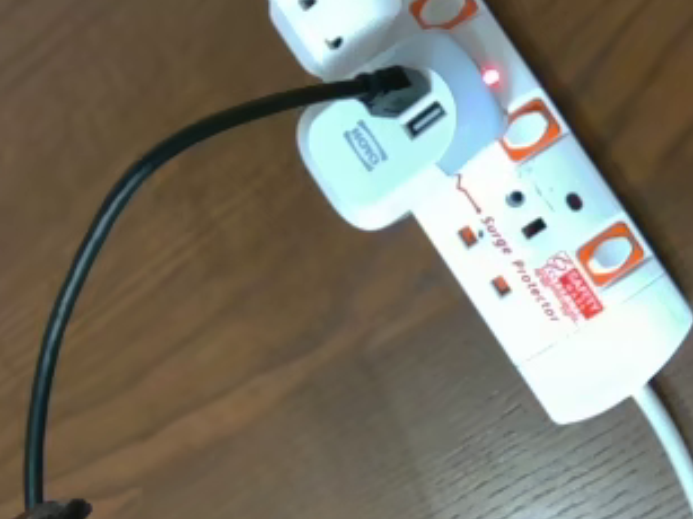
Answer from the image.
At what distance from the camera does the white socket near [579, 267] appear?
A: 261 mm
B: 437 mm
A
Compute the norm of the vector from the surface at [301, 339] to the white socket near [579, 267].
A: 129 mm
B: 255 mm
C: 65 mm
A
Now find how far the surface at [375, 25] is from the surface at [278, 490].
A: 105 mm
B: 211 mm
C: 426 mm
B
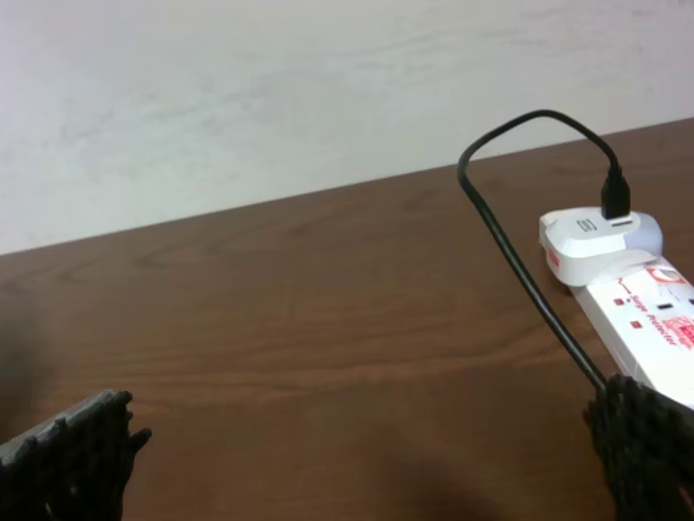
At what distance from the camera does the white adapter near [596, 236] appear?
A: 171 mm
B: 95 mm
C: 52 mm
D: 309 mm
D
Compute the norm of the vector from the surface at [219, 355] to the white adapter near [596, 236].
A: 299 mm
B: 578 mm
C: 155 mm
A
Now find how far the surface at [250, 361] is from the surface at [662, 229].
A: 729 mm
B: 1038 mm
C: 360 mm
D: 513 mm
C
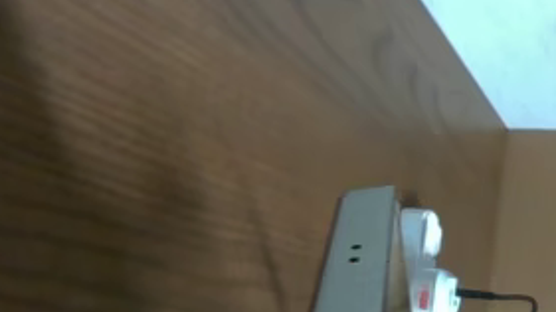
At what distance from the camera does the surface at [341, 83] appear?
A: 506 mm
B: 936 mm
A
Compute the norm of the vector from the surface at [483, 230] to the surface at [341, 83].
A: 544 mm
B: 278 mm
A
Now find how far the surface at [283, 275] is from the surface at [32, 93].
A: 223 mm
B: 152 mm
A
